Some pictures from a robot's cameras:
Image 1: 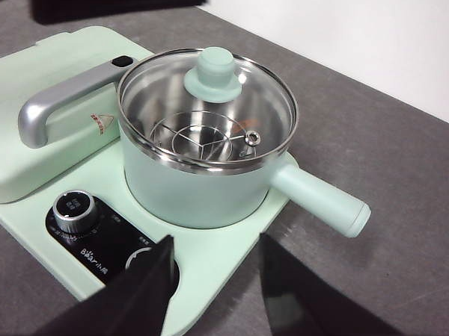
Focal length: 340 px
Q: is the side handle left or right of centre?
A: Left
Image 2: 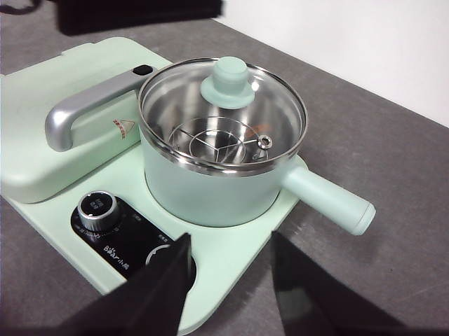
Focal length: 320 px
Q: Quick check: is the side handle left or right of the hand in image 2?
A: Left
